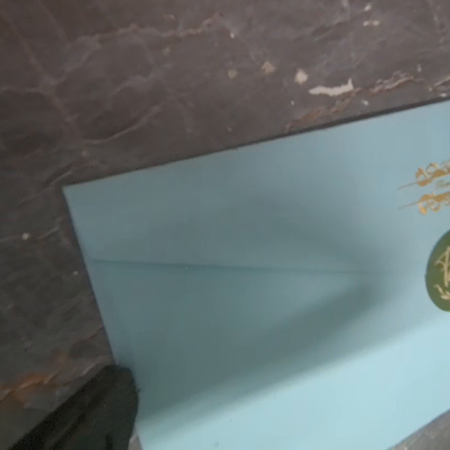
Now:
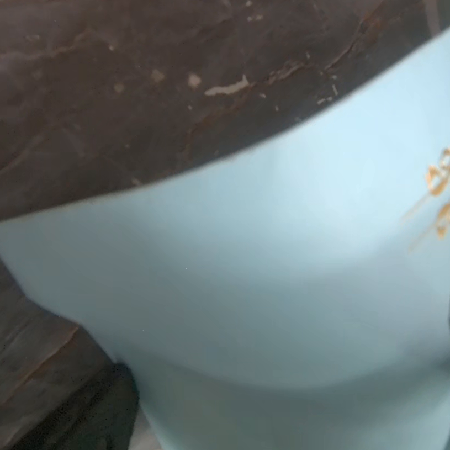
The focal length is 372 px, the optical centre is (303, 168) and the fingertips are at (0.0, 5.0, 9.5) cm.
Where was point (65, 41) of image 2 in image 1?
[194, 23]
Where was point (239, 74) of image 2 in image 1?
[345, 78]
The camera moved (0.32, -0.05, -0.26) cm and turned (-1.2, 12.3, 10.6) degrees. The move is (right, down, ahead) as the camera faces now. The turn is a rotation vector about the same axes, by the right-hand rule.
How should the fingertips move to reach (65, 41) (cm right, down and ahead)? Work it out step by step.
Same point in image 1: (194, 23)
Lens distortion: small
Without the rotation = (194, 23) rotated by (1.2, -12.3, -10.6) degrees = (69, 32)
Disparity in y = 32 - 41 = -9 px, too small to triangulate
Estimated depth ≈ 8.2 cm
Right of the camera ≈ -5.3 cm
Down from the camera ≈ -2.6 cm
From the fingertips = (right, down, depth) - fingertips = (-5.3, -2.6, 8.2) - (0.0, 5.0, 9.5) = (-5.3, -7.6, -1.3) cm
Between the fingers? no
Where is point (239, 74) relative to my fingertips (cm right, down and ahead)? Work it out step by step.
Same point in image 1: (345, 78)
Lens distortion: small
Without the rotation = (345, 78) rotated by (1.2, -12.3, -10.6) degrees = (247, 71)
Disparity in x = 247 - 239 = 8 px, too small to triangulate
Estimated depth ≈ 10.7 cm
Right of the camera ≈ -1.8 cm
Down from the camera ≈ -2.5 cm
From the fingertips = (right, down, depth) - fingertips = (-1.8, -2.5, 10.7) - (0.0, 5.0, 9.5) = (-1.8, -7.5, 1.2) cm
Between the fingers? no
